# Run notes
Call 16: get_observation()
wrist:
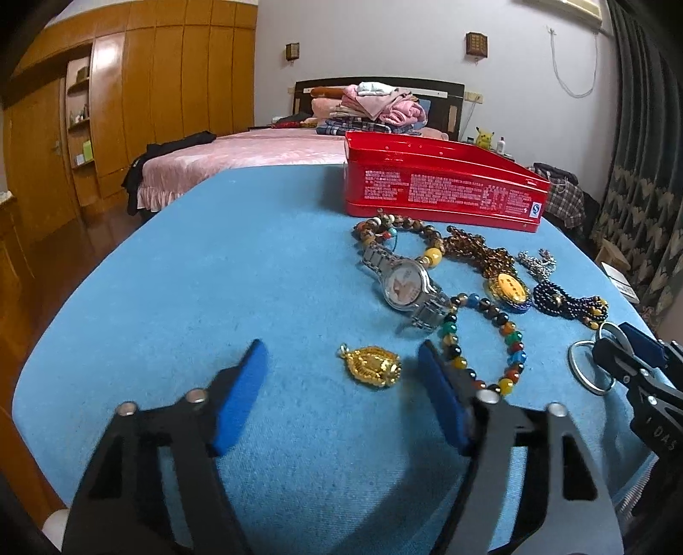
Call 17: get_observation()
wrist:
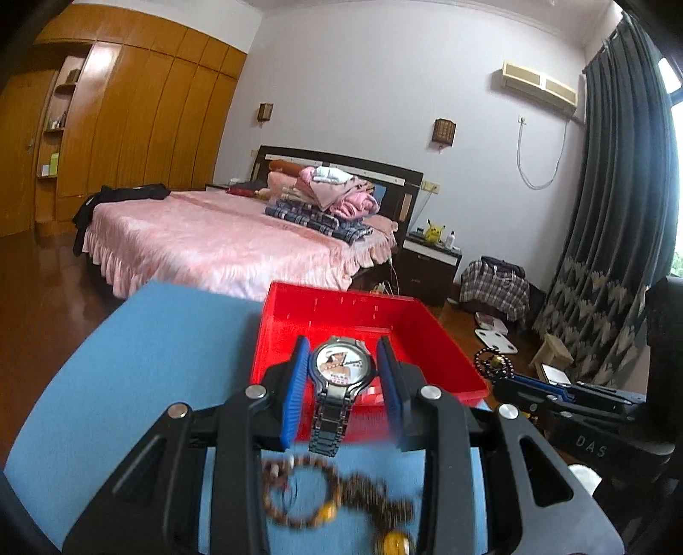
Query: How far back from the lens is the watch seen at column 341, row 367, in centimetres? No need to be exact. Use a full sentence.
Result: The image puts the watch seen at column 341, row 367 at a depth of 11 cm.
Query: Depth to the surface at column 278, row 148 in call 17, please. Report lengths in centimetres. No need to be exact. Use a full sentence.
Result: The surface at column 278, row 148 in call 17 appears at a camera distance of 271 cm.
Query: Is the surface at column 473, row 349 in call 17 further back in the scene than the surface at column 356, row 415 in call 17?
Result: yep
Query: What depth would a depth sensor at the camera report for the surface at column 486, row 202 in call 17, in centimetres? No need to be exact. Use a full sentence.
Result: As far as I can tell, the surface at column 486, row 202 in call 17 is 205 cm from the camera.
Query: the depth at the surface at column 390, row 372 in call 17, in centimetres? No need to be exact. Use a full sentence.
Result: The camera sees the surface at column 390, row 372 in call 17 at a depth of 9 cm.
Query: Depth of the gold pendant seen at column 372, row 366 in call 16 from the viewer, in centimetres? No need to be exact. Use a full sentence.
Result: The image puts the gold pendant seen at column 372, row 366 in call 16 at a depth of 11 cm.
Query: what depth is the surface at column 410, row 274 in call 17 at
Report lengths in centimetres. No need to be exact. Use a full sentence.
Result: The distance between the camera and the surface at column 410, row 274 in call 17 comes out to 206 cm.
